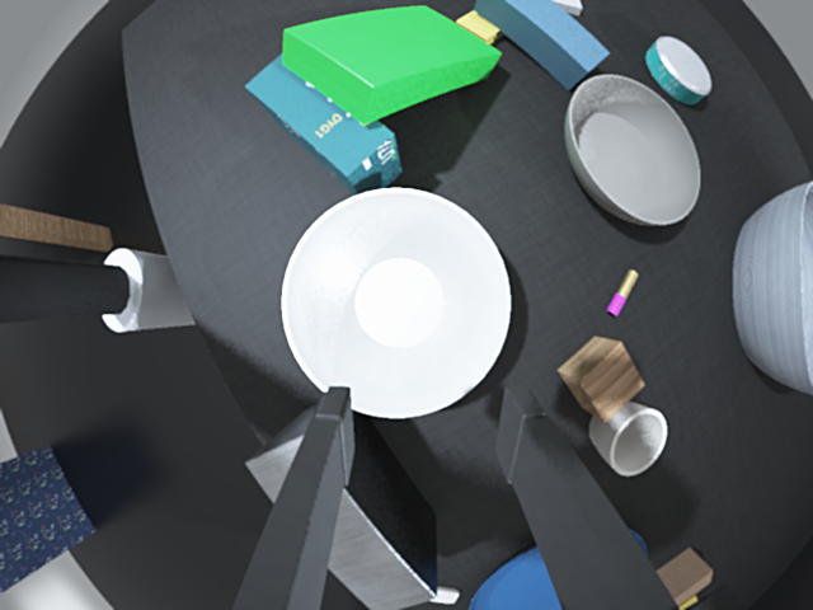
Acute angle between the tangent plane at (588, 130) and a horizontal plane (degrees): 0 deg
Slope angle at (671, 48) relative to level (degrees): 0 deg
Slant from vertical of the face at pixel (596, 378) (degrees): 89 deg
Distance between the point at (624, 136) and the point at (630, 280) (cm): 14.4 cm
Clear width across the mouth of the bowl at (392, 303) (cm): 14.5 cm
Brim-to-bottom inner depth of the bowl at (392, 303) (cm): 5.2 cm
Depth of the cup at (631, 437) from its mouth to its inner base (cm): 4.8 cm
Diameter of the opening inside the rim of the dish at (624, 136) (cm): 13.8 cm
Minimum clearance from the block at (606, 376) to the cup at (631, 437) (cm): 0.8 cm
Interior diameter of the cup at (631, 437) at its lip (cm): 5.1 cm
